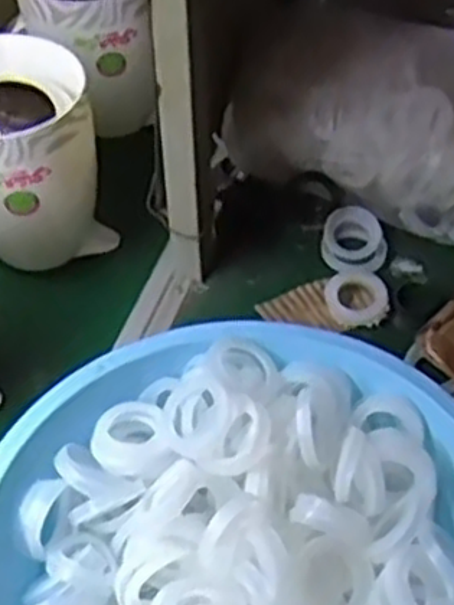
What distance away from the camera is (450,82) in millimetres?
926

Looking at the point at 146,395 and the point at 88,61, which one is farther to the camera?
the point at 88,61

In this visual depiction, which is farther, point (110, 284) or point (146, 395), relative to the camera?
point (110, 284)

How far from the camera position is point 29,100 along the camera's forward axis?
88.0 cm

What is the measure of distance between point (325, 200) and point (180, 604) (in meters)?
0.503

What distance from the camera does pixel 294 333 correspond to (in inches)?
28.19

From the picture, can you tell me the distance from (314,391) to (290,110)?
0.364m

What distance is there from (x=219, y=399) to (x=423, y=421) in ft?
0.495

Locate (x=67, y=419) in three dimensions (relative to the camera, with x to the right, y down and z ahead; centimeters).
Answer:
(-11.4, 8.4, 67.2)

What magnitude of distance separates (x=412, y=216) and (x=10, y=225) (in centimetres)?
40.2

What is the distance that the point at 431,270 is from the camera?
0.975 meters

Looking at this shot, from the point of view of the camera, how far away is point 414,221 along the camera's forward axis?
38.08 inches

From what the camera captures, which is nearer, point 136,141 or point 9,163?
point 9,163

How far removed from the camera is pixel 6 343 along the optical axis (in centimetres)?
98.7

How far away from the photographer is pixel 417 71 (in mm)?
920

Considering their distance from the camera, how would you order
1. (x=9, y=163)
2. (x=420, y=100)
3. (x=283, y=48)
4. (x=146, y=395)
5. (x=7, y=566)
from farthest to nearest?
(x=283, y=48) > (x=420, y=100) > (x=9, y=163) > (x=146, y=395) > (x=7, y=566)

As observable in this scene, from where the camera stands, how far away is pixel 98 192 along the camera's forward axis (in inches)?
38.03

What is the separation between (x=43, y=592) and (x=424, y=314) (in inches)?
18.69

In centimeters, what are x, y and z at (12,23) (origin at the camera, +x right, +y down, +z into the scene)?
(-22.5, -29.3, 101.9)

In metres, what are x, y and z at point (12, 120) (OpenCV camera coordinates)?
(-0.196, -0.167, 0.884)

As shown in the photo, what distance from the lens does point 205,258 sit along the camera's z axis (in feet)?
3.036

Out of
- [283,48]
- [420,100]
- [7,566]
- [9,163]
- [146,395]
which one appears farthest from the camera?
[283,48]

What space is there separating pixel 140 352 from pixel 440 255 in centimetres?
39.5
